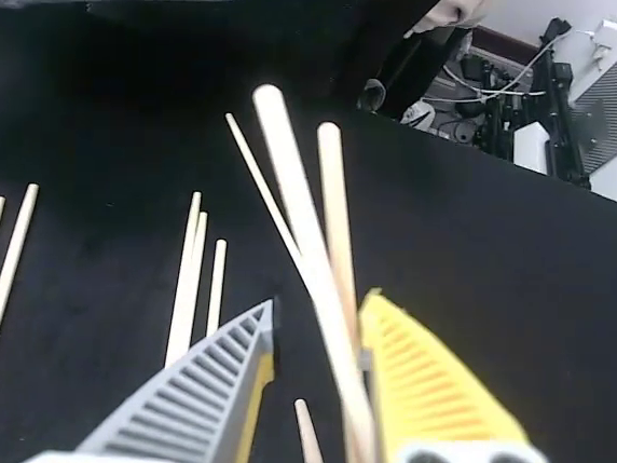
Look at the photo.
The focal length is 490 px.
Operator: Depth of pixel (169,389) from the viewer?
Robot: approx. 9.5 centimetres
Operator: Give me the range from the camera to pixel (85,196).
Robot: approx. 38.8 centimetres
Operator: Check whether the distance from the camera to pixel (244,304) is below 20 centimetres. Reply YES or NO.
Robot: NO
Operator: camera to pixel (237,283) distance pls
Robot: approx. 37.4 centimetres
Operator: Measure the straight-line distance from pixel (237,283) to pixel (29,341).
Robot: approx. 14.3 centimetres
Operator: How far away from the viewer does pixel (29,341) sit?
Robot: approx. 32.8 centimetres
